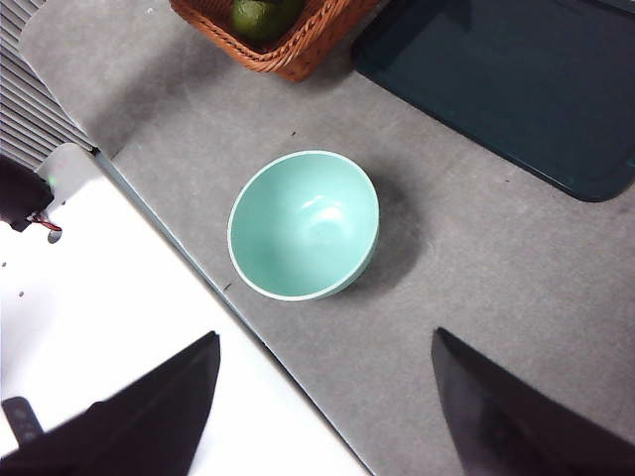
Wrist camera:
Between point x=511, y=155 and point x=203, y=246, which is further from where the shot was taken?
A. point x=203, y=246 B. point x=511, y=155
A. point x=203, y=246
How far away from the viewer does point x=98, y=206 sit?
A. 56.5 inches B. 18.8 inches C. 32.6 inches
B. 18.8 inches
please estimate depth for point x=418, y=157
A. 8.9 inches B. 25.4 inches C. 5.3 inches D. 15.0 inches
D. 15.0 inches
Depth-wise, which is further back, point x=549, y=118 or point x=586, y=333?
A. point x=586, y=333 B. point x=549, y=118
B. point x=549, y=118
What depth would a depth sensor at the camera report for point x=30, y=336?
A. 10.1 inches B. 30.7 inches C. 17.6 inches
C. 17.6 inches
